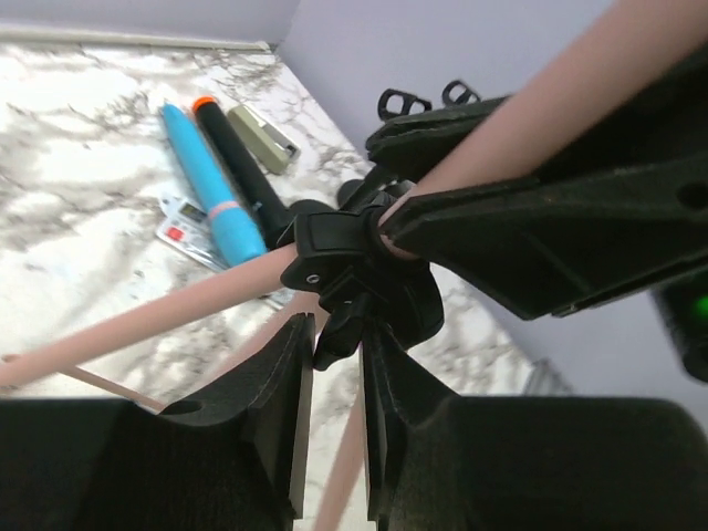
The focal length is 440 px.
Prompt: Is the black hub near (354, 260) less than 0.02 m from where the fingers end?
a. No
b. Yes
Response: a

